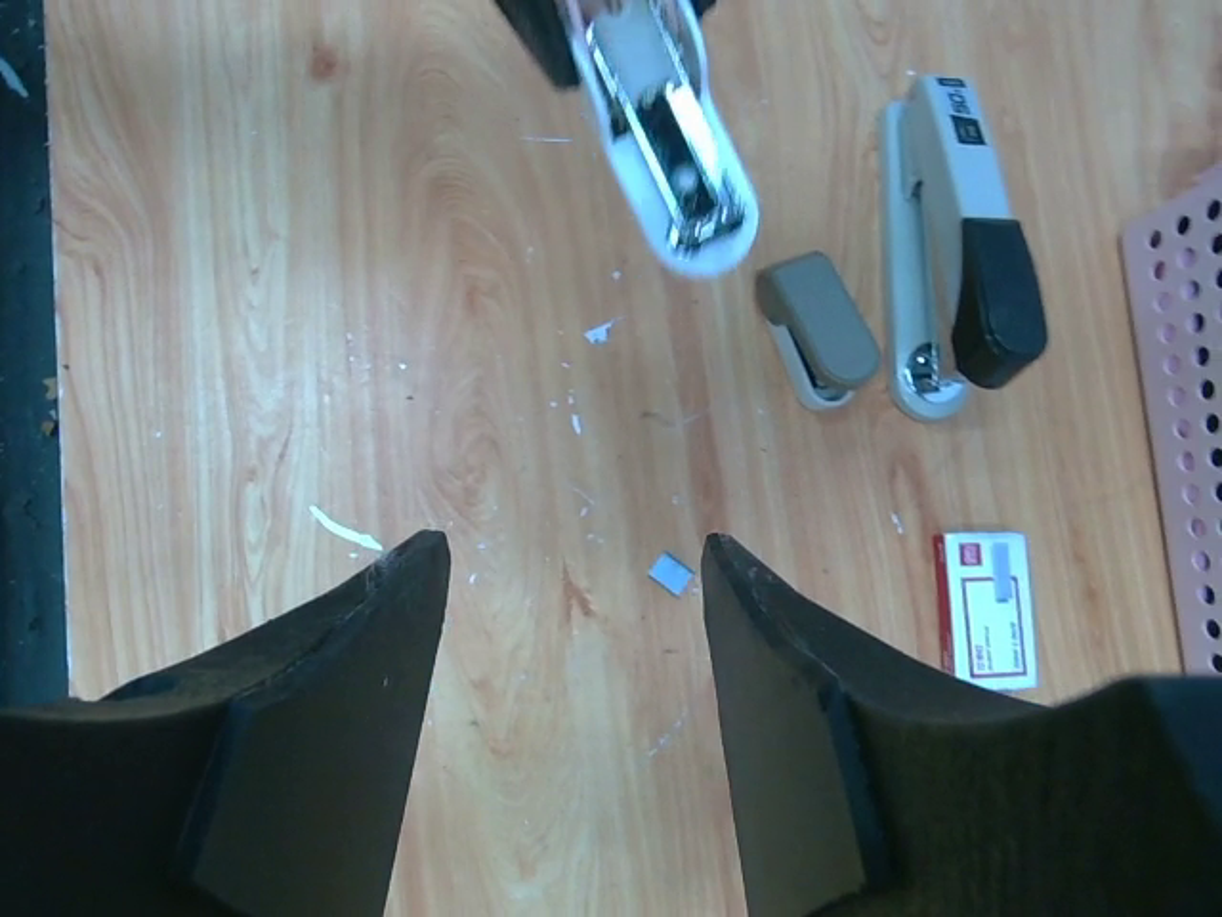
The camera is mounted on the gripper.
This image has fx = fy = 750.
Please check if the small stapler at [965, 306]'s width goes beyond 3 cm. Format: JSON Answer: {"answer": true}
If you measured straight from the pink perforated basket at [1173, 247] to the small box at [986, 612] with a ruler, what would you get? Report lengths in centimetres. Format: JSON Answer: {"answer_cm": 18.6}
